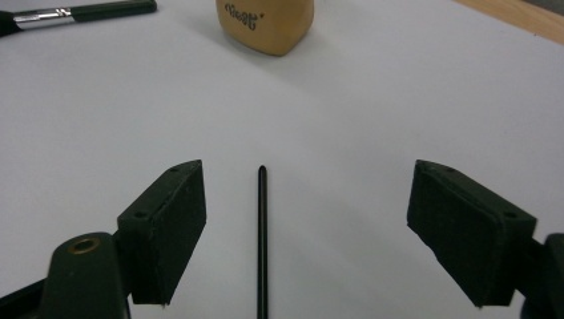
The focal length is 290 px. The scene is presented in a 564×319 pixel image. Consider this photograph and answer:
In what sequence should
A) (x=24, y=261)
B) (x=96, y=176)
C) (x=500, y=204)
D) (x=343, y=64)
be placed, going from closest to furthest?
(x=500, y=204), (x=24, y=261), (x=96, y=176), (x=343, y=64)

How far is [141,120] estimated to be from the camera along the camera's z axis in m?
0.214

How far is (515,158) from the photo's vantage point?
0.208m

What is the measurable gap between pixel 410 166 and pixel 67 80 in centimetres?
27.4

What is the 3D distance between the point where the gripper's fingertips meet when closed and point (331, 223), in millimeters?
79

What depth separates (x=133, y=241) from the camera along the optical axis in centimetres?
6.6

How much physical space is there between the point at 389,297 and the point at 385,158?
0.090 meters

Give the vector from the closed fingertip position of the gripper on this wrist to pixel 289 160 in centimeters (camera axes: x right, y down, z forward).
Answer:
(-0.3, -0.6, 9.0)

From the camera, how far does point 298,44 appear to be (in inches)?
10.31

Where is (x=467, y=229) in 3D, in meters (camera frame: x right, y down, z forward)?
(0.048, 0.018, 0.074)

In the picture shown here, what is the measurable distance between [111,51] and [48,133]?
0.090 m

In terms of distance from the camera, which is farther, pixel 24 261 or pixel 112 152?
pixel 112 152

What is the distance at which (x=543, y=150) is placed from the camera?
212 mm

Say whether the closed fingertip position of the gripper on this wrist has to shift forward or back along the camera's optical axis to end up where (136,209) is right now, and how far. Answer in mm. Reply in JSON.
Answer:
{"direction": "back", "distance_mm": 44}

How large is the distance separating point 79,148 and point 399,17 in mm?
305

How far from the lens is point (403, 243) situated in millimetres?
175

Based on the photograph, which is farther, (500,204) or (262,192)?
(262,192)

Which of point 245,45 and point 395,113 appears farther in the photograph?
point 245,45

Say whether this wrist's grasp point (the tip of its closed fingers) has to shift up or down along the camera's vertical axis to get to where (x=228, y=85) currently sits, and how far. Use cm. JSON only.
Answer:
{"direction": "up", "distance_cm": 6.6}

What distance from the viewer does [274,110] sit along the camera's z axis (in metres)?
0.223

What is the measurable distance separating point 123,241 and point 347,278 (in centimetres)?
13.3

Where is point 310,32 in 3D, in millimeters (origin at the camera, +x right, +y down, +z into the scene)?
(28, -119, 271)

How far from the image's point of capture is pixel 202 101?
0.740 ft

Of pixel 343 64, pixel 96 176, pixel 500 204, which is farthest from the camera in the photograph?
pixel 343 64

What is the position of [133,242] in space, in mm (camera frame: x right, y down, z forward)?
(-34, 19, 66)

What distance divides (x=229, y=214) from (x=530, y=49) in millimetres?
313

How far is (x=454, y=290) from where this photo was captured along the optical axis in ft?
0.535
